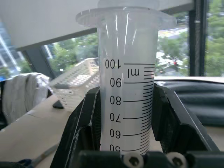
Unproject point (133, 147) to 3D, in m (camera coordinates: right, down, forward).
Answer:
(0.014, 0.039, 0.086)

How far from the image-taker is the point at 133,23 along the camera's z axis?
72mm

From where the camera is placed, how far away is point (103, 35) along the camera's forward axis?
7.7 cm

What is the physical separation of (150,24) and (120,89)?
1.53 inches

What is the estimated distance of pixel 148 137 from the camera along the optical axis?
9.4 cm

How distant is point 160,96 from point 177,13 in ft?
2.262

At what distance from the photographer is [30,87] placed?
90.0 centimetres

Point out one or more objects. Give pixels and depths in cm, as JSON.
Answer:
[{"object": "barrel", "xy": [127, 105], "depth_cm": 7.9}]

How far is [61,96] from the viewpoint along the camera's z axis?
48.2 centimetres

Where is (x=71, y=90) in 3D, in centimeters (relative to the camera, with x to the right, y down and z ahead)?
(-12.5, 1.6, 43.9)

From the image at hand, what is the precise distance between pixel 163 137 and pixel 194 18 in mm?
778

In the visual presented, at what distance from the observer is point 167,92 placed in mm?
79

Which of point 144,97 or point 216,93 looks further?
point 216,93

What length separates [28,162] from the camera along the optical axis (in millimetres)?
354

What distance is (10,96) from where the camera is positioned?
869mm

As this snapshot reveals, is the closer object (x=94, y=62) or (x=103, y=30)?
(x=103, y=30)

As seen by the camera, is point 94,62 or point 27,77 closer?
point 94,62

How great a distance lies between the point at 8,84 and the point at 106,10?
105.9 cm
